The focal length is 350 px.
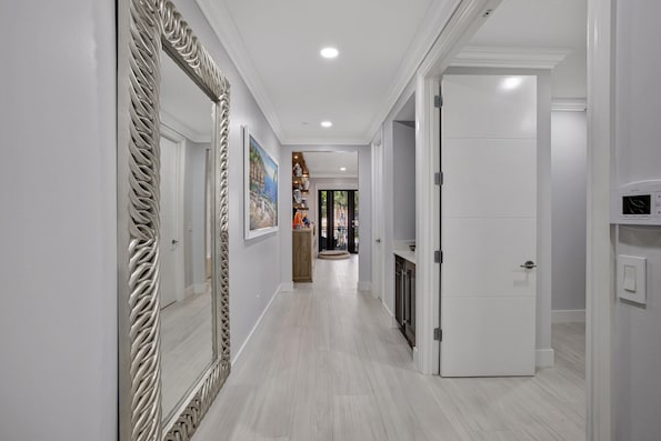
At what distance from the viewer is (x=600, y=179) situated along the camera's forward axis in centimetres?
91

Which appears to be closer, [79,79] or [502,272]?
[79,79]

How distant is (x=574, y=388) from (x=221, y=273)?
2605mm

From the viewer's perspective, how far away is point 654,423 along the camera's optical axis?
0.79m

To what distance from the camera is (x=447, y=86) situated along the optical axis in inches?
102

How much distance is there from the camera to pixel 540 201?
2783 millimetres

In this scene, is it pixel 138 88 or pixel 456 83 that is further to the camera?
pixel 456 83

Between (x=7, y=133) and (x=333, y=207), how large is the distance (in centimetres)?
1087

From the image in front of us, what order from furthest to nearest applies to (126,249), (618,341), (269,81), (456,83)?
1. (269,81)
2. (456,83)
3. (126,249)
4. (618,341)

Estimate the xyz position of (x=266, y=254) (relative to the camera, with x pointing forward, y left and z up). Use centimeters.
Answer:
(428, 79, -42)

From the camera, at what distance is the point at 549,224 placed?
110 inches

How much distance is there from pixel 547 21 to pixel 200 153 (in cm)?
243

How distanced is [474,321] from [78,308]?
2.46 meters

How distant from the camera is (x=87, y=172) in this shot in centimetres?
105

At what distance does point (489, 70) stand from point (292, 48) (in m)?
1.60

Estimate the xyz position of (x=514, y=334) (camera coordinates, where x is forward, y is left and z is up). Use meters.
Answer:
(2.61, -1.40, -0.86)

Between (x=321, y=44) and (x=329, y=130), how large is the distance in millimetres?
2783

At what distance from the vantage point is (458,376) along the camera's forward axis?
2.62 metres

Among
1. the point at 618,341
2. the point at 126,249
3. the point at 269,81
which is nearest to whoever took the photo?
the point at 618,341

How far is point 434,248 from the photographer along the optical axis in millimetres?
2620

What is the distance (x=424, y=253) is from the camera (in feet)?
8.68

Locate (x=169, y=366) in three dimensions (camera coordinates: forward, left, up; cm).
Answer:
(161, 74, -67)
